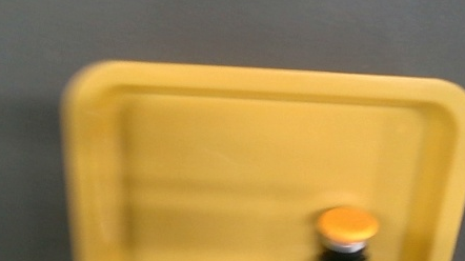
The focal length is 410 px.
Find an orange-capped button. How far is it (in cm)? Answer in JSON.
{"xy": [341, 224], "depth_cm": 28.6}
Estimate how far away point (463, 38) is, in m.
0.27
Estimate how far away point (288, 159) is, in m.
0.30
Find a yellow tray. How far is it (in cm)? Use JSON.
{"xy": [202, 168], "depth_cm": 30.2}
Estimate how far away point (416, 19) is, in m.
0.27
